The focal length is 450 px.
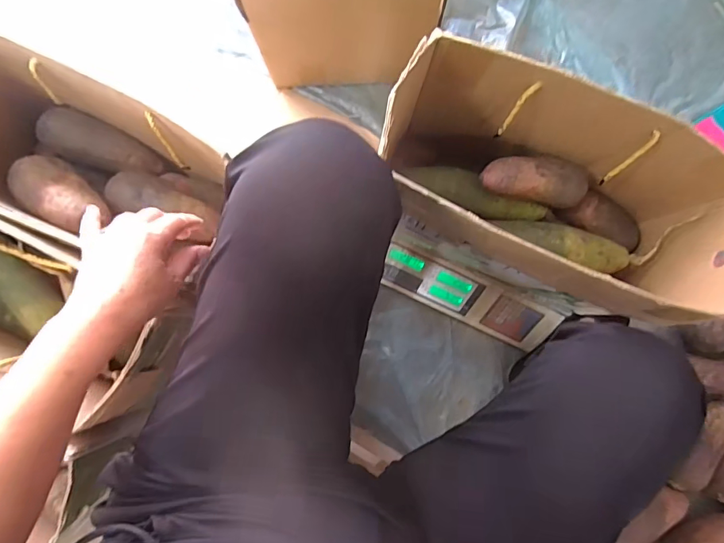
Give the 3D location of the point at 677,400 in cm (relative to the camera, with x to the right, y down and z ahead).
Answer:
(23.1, 9.5, 30.6)

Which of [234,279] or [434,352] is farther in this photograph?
[434,352]

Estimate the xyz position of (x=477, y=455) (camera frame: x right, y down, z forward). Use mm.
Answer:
(101, 158, 375)

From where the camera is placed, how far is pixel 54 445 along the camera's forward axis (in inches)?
13.56

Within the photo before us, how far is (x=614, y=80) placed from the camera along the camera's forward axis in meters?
0.786

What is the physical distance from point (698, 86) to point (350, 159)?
844 mm

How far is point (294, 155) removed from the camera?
0.316 metres

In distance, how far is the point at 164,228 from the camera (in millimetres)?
407

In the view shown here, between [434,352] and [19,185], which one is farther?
[434,352]

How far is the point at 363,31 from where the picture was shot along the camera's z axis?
60.9 centimetres

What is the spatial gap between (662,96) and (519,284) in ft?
1.626

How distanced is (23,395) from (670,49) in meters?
1.059

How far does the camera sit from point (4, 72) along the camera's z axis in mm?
605

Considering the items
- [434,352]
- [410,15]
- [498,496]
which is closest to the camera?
[498,496]

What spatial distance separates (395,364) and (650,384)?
0.462 metres

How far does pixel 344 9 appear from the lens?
56.5cm

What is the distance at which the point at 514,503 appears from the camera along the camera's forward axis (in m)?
0.348

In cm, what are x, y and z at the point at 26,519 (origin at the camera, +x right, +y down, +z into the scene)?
(-22.7, 17.0, 33.0)

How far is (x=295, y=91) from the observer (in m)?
0.792

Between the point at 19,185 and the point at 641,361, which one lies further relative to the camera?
the point at 19,185

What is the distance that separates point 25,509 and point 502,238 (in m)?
0.409

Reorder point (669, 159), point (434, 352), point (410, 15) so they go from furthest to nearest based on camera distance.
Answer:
point (434, 352) > point (410, 15) > point (669, 159)

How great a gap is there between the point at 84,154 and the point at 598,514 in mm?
740
